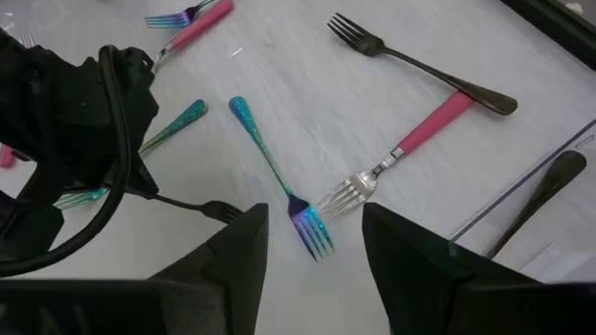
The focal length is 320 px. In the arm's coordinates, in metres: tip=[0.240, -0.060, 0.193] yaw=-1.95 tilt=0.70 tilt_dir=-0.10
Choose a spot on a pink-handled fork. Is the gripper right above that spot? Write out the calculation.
Pink-handled fork: pixel (415, 139)
Where the gripper would land: (344, 245)
Gap right in the image: about 0.073 m
Gap up in the image: about 0.097 m
Image right, in the arm's axes = (cos(yaw), sin(yaw)) = (cos(-1.95), sin(-1.95)) = (-0.370, -0.929)
Image up, in the arm's axes = (-sin(yaw), cos(yaw)) = (0.929, -0.370)
Move = gap right * image right + gap up * image up = 0.073 * (-0.370, -0.929) + 0.097 * (0.929, -0.370) = (0.063, -0.104) m
Goal = tip + move = (0.240, -0.060) + (0.063, -0.104) = (0.303, -0.164) m
Length of the move = sqrt(0.063^2 + (-0.104)^2) = 0.122 m
Lined up (within 0.02 m)? 0.122 >= 0.02, so no
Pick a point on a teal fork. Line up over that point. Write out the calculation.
Teal fork: pixel (275, 173)
Where the gripper would land: (344, 245)
Gap right in the image: about -0.067 m
Gap up in the image: about 0.073 m
Image right, in the arm's axes = (cos(yaw), sin(yaw)) = (cos(-1.95), sin(-1.95)) = (-0.370, -0.929)
Image up, in the arm's axes = (-sin(yaw), cos(yaw)) = (0.929, -0.370)
Move = gap right * image right + gap up * image up = -0.067 * (-0.370, -0.929) + 0.073 * (0.929, -0.370) = (0.093, 0.035) m
Goal = tip + move = (0.240, -0.060) + (0.093, 0.035) = (0.333, -0.025) m
Length of the move = sqrt(0.093^2 + 0.035^2) = 0.099 m
Lined up already (within 0.02 m)? 0.099 >= 0.02, so no
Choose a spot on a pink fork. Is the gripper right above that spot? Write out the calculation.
Pink fork: pixel (209, 17)
Where the gripper would land: (344, 245)
Gap right in the image: about -0.154 m
Gap up in the image: about 0.285 m
Image right, in the arm's axes = (cos(yaw), sin(yaw)) = (cos(-1.95), sin(-1.95)) = (-0.370, -0.929)
Image up, in the arm's axes = (-sin(yaw), cos(yaw)) = (0.929, -0.370)
Move = gap right * image right + gap up * image up = -0.154 * (-0.370, -0.929) + 0.285 * (0.929, -0.370) = (0.322, 0.038) m
Goal = tip + move = (0.240, -0.060) + (0.322, 0.038) = (0.562, -0.022) m
Length of the move = sqrt(0.322^2 + 0.038^2) = 0.324 m
Lined up (within 0.02 m)? 0.324 >= 0.02, so no
